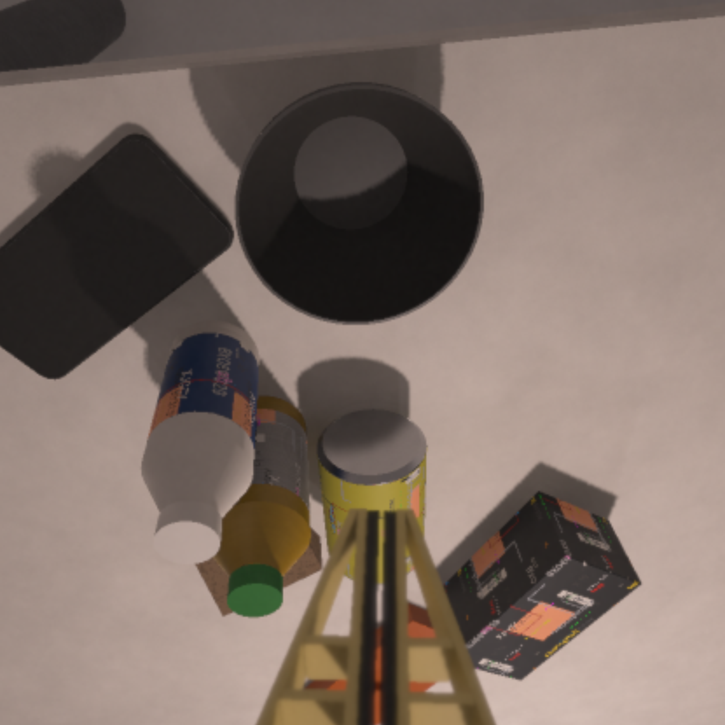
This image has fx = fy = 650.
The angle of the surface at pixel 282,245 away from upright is 26°.
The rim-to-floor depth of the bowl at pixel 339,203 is 61 mm.
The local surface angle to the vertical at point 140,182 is 90°.
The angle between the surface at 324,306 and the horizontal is 80°.
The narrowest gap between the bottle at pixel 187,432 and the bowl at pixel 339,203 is 61 mm.
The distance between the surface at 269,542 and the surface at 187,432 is 83 mm.
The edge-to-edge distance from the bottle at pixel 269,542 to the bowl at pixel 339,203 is 103 mm.
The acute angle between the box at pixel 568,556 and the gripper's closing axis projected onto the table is 58°.
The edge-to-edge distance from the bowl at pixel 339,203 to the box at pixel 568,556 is 248 mm.
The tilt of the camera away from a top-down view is 35°.
